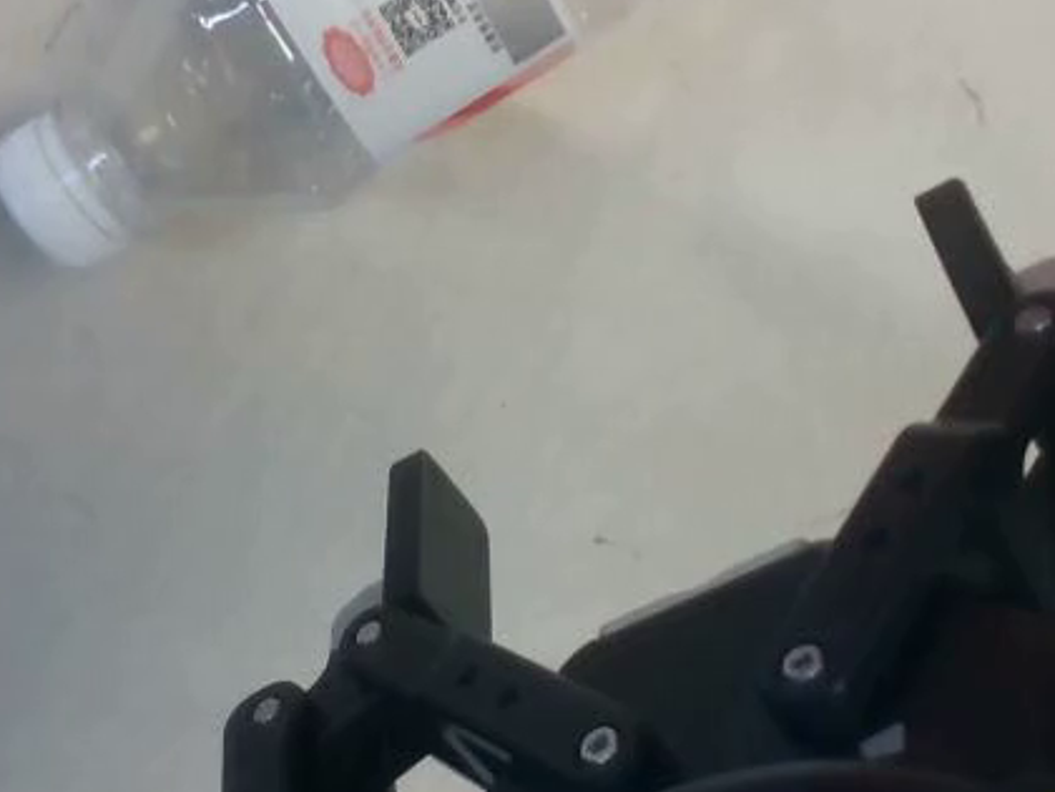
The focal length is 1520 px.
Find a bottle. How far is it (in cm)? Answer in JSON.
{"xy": [277, 69], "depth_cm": 29.9}
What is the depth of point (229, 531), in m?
0.437
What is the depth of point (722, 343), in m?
0.431
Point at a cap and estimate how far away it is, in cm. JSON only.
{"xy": [48, 194], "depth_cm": 32.0}
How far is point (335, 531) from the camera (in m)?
0.444
